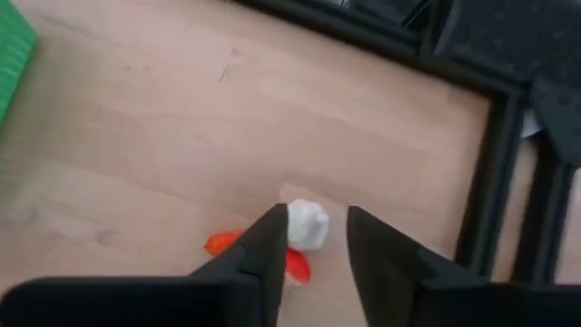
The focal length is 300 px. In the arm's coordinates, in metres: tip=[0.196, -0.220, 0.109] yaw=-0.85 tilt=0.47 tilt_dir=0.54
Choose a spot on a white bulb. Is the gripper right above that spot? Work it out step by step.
White bulb: pixel (307, 225)
Going straight down, the gripper lands at: (293, 206)
Gap right in the image ≈ 0.009 m
Gap up in the image ≈ -0.013 m
Image right, in the arm's axes = (cos(yaw), sin(yaw)) = (cos(-0.85), sin(-0.85)) = (0.660, -0.751)
Image up, in the arm's axes = (-sin(yaw), cos(yaw)) = (0.751, 0.660)
Move = gap right * image right + gap up * image up = 0.009 * (0.660, -0.751) + (-0.013) * (0.751, 0.660) = (-0.004, -0.015) m
Target = tip + move = (0.196, -0.220) + (-0.004, -0.015) = (0.192, -0.235) m
Length of the move = sqrt((-0.004)^2 + (-0.015)^2) = 0.016 m
Lined up (within 0.02 m)? 0.016 < 0.02, so yes
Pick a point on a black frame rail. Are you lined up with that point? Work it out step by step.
Black frame rail: pixel (491, 182)
Going straight down, the gripper lands at: (293, 206)
Gap right in the image ≈ 0.162 m
Gap up in the image ≈ 0.019 m
Image right, in the arm's axes = (cos(yaw), sin(yaw)) = (cos(-0.85), sin(-0.85)) = (0.660, -0.751)
Image up, in the arm's axes = (-sin(yaw), cos(yaw)) = (0.751, 0.660)
Move = gap right * image right + gap up * image up = 0.162 * (0.660, -0.751) + 0.019 * (0.751, 0.660) = (0.121, -0.109) m
Target = tip + move = (0.196, -0.220) + (0.121, -0.109) = (0.317, -0.329) m
Length of the move = sqrt(0.121^2 + (-0.109)^2) = 0.163 m
Lined up (within 0.02 m)? 0.163 >= 0.02, so no
